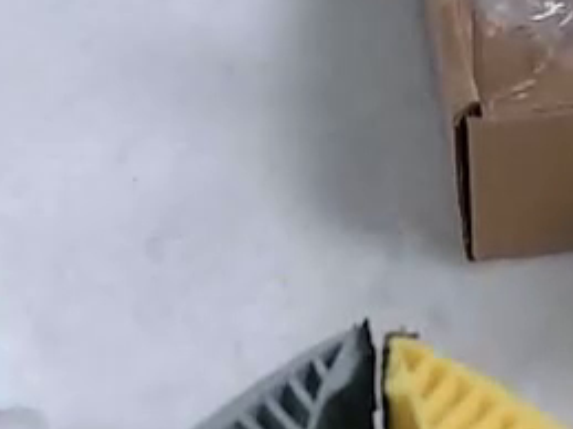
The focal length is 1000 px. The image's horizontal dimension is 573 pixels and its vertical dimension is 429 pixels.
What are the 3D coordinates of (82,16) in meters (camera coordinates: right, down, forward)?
(-0.054, -0.053, 0.278)

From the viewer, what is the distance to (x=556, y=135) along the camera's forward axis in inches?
7.10

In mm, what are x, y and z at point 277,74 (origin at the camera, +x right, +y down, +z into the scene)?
(-2, -36, 256)

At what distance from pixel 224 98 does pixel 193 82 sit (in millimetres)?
10

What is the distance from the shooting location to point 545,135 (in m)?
0.180

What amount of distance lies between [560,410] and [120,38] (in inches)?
5.94

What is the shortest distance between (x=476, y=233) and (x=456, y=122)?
34 millimetres

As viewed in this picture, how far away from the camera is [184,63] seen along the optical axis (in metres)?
0.263

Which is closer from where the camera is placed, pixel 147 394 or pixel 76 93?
pixel 147 394

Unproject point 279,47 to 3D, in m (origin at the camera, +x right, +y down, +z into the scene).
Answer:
(-0.002, -0.044, 0.261)

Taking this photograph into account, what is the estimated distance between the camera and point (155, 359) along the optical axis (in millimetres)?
214

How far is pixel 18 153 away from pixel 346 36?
0.085m

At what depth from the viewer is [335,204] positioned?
23.0 cm

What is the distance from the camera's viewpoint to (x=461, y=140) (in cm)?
18.2

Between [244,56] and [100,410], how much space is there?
0.098 m

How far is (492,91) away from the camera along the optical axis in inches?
7.20

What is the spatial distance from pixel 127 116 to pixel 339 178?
2.27 inches

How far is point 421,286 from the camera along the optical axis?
214 mm

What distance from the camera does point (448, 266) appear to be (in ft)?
0.708
